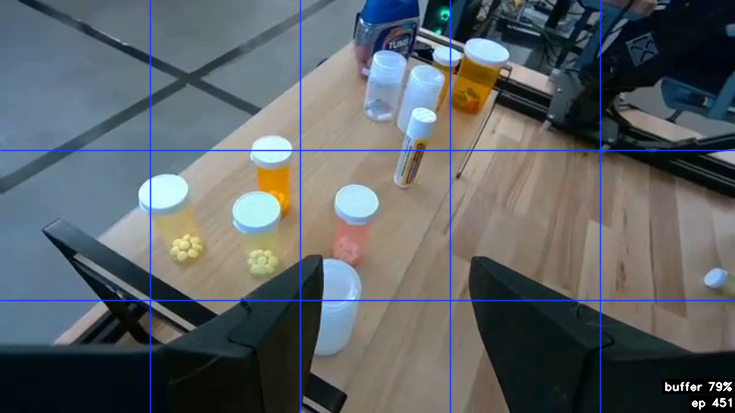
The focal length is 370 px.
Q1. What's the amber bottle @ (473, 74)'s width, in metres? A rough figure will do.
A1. 0.04 m

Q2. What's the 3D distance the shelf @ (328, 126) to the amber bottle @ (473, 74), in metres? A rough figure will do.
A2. 0.16 m

